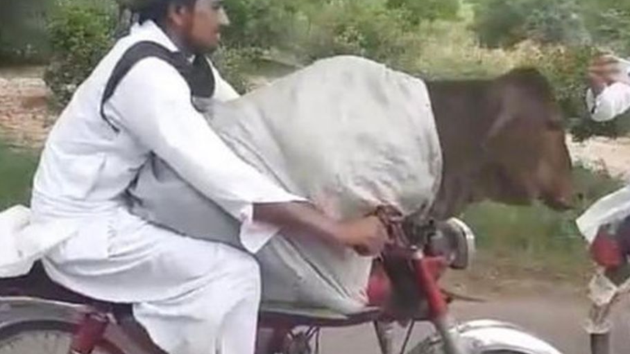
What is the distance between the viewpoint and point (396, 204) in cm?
386

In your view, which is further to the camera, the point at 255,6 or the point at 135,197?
the point at 255,6

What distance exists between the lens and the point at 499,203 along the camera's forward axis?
4.06 metres

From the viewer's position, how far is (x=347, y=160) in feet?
12.5

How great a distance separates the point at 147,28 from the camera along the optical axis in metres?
3.98

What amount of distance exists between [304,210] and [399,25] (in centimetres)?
806

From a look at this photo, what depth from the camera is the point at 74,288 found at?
13.1ft

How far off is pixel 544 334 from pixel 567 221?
171 cm

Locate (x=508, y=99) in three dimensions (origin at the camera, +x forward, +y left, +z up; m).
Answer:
(3.89, -0.49, 0.20)

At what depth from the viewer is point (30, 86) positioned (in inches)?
496

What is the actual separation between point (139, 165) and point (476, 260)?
13.5 feet

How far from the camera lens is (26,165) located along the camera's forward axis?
968 cm

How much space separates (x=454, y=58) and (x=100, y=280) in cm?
761

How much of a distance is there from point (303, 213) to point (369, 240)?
174 mm

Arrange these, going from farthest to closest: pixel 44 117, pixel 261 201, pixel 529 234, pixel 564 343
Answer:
pixel 44 117 → pixel 529 234 → pixel 564 343 → pixel 261 201

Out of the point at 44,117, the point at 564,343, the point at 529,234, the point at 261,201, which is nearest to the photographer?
the point at 261,201

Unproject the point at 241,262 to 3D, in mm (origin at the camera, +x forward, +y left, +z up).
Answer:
(3882, 186, -217)

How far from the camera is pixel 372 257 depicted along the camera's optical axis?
3883mm

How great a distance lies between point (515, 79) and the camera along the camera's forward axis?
12.8 feet

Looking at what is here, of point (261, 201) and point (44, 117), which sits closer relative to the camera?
point (261, 201)

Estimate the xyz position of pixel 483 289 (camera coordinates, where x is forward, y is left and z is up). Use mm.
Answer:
(7467, -822, -549)

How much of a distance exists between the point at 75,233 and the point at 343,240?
73 cm

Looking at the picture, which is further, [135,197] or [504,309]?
[504,309]
